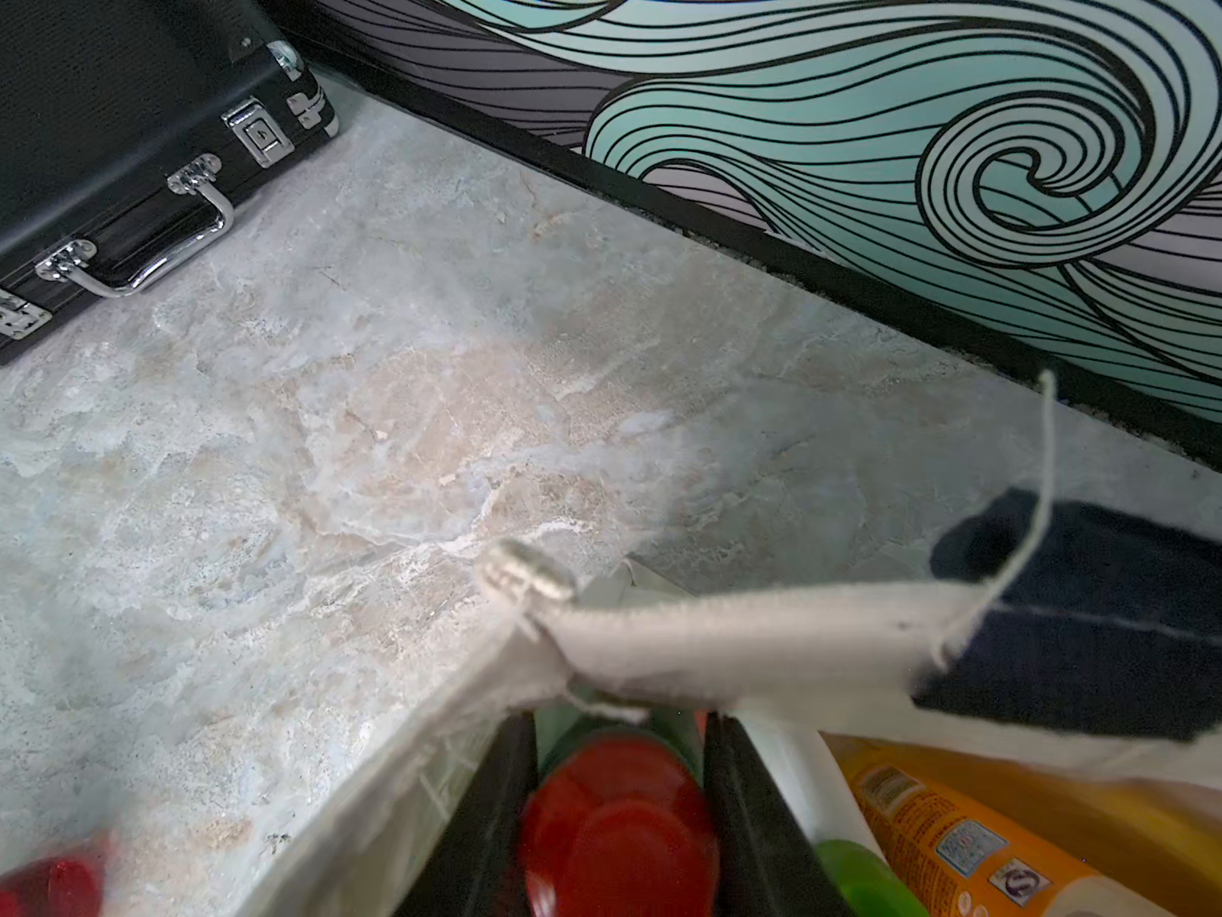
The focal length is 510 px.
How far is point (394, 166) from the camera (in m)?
0.391
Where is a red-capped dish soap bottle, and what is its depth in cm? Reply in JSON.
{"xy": [622, 826], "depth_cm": 6.6}
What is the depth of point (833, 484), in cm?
31.3
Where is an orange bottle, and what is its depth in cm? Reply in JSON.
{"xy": [965, 851], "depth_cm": 16.6}
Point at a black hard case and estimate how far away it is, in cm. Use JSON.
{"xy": [69, 157], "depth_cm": 33.0}
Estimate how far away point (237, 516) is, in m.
0.328
